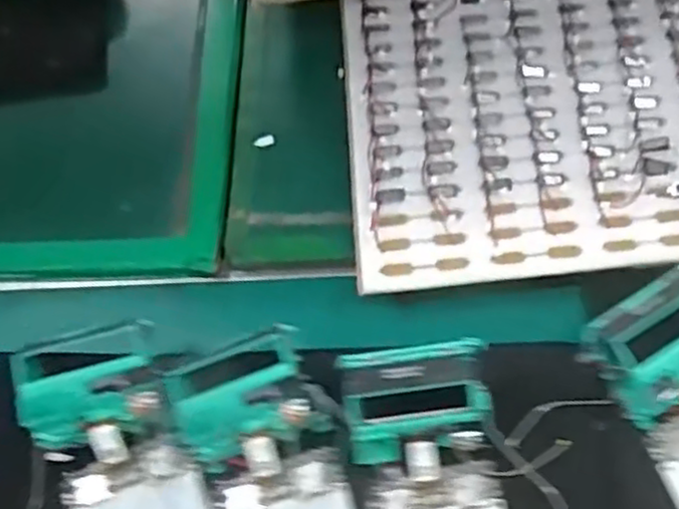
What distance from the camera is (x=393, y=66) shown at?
0.462 meters

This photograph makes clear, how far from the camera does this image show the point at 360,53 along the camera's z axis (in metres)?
0.469

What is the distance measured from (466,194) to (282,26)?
0.187 metres

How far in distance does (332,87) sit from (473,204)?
0.134 m

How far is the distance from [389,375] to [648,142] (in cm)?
21.0

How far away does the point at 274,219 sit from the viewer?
452 millimetres

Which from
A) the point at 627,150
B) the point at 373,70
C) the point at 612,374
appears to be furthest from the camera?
the point at 373,70

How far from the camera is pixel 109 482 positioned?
388mm

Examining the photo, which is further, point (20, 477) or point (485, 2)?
point (485, 2)

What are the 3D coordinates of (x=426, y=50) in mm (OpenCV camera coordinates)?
(56, -123, 465)

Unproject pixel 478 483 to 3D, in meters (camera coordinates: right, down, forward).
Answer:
(0.073, 0.120, 0.357)

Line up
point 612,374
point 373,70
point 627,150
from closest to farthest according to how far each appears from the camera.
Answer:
point 612,374
point 627,150
point 373,70

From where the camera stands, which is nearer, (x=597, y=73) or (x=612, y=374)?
(x=612, y=374)

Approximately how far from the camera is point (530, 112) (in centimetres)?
43.3

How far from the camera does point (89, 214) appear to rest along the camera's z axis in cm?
47.2

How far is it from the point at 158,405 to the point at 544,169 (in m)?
0.251

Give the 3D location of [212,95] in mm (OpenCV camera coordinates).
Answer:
(-79, -99, 501)

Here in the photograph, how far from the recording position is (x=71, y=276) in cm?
47.3

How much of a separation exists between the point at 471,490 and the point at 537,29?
0.939 feet

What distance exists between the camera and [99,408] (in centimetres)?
38.8

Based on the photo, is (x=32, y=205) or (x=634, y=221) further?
(x=32, y=205)

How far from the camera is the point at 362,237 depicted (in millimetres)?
413

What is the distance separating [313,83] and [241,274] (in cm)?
13.6
